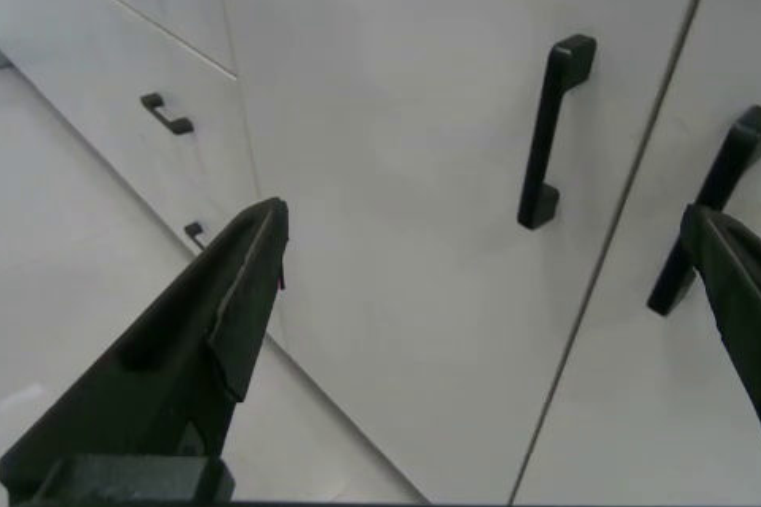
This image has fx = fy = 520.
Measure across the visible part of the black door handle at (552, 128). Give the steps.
Physical span ~ 9.7 cm
Edges: (528, 228), (576, 35)
Apparent span = sqrt((576 - 528)**2 + (228 - 35)**2) = 199 px
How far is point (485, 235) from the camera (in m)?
0.326
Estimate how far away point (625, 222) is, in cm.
25.8
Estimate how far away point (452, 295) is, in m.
0.380
